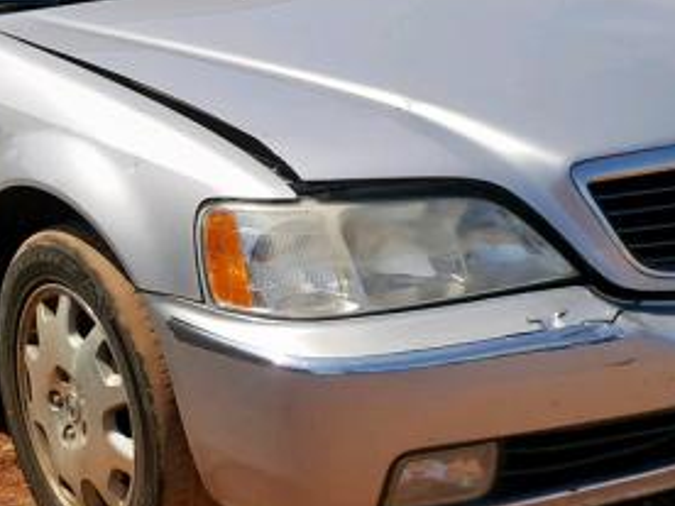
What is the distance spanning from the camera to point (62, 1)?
363 centimetres

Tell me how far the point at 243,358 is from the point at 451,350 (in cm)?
36

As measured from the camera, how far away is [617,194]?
274cm

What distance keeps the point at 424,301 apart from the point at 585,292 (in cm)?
29

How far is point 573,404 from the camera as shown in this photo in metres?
2.65

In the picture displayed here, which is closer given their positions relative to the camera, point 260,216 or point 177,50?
point 260,216

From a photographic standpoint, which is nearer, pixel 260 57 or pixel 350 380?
pixel 350 380

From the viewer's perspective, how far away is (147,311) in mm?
2859

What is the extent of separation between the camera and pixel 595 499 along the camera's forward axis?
2.77 metres

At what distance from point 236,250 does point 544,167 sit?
562mm

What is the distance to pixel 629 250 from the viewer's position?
274 cm

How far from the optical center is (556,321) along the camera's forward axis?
264 cm

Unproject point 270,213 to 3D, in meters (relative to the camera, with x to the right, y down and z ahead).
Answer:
(-0.12, -0.07, 2.67)

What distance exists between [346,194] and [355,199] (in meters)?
0.02

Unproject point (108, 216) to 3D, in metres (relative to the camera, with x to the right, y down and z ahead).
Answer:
(-0.44, -0.07, 2.91)

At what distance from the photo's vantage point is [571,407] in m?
2.65

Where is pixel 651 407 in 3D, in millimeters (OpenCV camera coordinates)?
(546, 266, 2706)

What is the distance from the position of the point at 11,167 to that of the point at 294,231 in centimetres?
81

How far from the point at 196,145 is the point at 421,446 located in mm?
681

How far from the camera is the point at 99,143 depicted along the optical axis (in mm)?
2968

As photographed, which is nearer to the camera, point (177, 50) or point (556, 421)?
point (556, 421)
